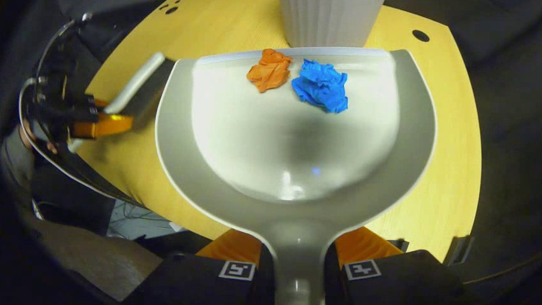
How far is it from the blue scrap seen at <317, 86> over to the orange scrap seen at <269, 74>? Answer: About 4.4 cm
How wide is the blue scrap seen at <317, 86>, so I know how far to open the claw? Answer: About 4.1 cm
